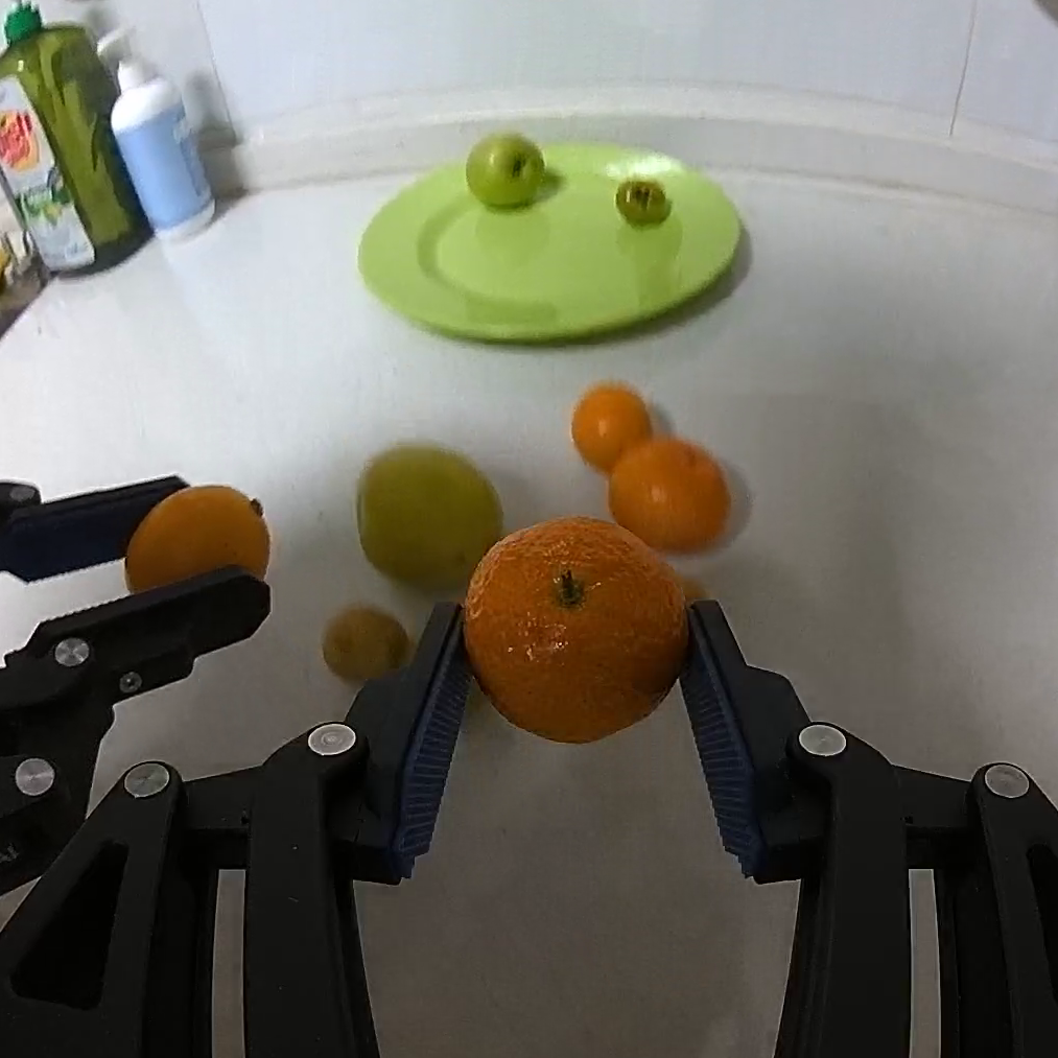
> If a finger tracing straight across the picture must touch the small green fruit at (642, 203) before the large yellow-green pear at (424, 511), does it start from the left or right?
right
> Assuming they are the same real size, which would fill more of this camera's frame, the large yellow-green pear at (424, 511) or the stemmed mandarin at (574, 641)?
the stemmed mandarin
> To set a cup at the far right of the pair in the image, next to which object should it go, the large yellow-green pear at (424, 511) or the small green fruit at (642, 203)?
the small green fruit
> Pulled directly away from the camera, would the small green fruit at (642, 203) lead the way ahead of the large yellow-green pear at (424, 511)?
yes
